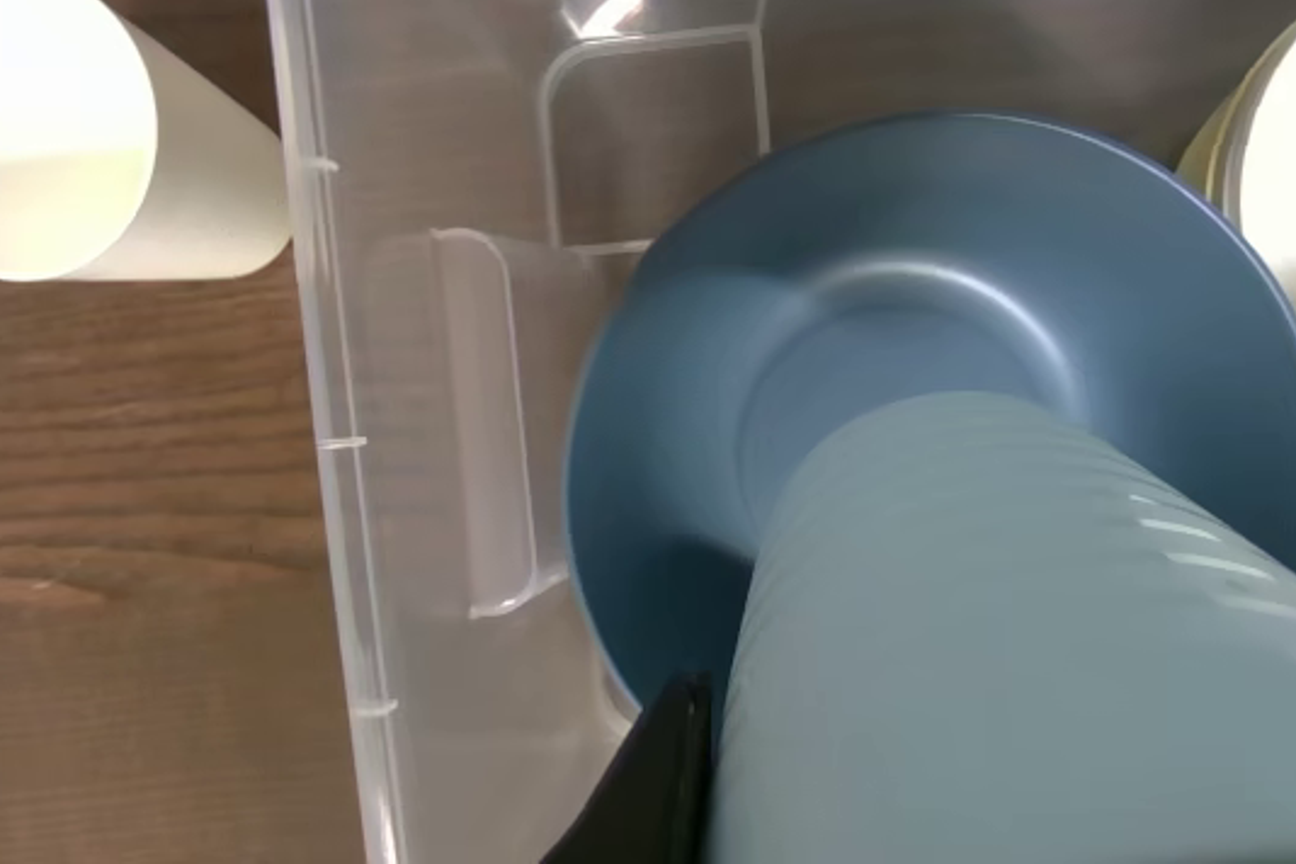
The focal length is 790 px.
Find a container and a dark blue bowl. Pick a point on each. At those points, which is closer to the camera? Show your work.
Container: at (532, 120), depth ≈ 26.9 cm
Dark blue bowl: at (947, 253), depth ≈ 22.0 cm
Comparison: 22.0 < 26.9
Closer: dark blue bowl
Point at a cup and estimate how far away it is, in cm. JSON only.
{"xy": [105, 173], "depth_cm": 21.6}
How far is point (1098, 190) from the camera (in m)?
0.18
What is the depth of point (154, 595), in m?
0.29
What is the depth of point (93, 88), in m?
0.21
